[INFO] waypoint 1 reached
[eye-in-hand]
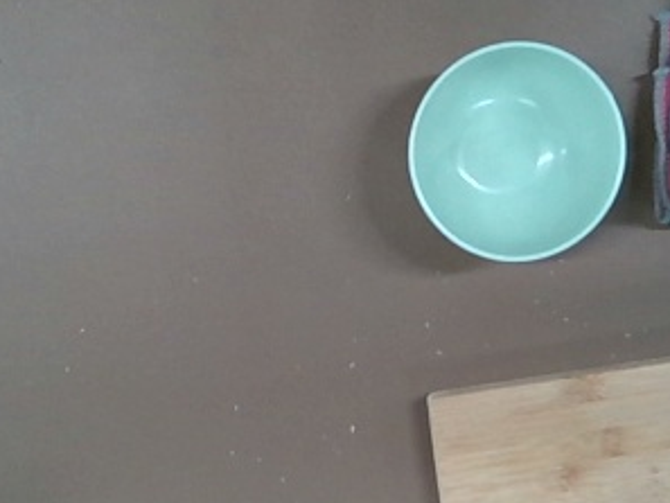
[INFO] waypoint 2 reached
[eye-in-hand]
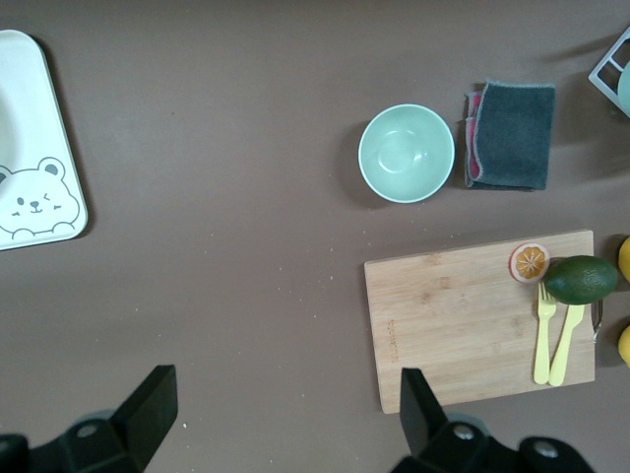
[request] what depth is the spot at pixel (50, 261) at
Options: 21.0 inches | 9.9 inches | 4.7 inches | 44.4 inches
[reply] 21.0 inches
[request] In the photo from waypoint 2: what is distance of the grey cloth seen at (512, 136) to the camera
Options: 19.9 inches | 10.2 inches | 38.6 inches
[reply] 19.9 inches
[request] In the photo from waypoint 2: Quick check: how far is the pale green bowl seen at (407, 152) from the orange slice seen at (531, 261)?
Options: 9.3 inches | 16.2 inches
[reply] 9.3 inches
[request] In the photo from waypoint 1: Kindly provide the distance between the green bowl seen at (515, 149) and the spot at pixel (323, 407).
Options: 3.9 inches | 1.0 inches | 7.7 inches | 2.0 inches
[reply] 7.7 inches
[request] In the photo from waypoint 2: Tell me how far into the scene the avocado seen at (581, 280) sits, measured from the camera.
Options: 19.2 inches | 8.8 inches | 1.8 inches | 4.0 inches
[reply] 19.2 inches
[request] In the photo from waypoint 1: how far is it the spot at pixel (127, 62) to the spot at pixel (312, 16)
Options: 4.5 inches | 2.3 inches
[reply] 4.5 inches
